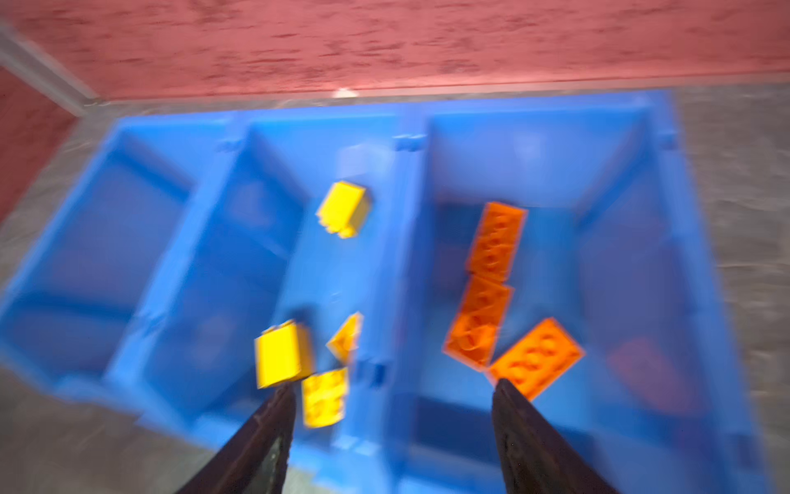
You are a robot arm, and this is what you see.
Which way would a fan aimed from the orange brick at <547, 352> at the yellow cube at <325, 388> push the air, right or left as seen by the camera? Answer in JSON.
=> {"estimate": "left"}
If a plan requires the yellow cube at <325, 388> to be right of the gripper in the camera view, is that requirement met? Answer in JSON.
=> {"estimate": "no"}
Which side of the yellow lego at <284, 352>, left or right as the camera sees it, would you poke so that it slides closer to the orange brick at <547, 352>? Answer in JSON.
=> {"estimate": "left"}
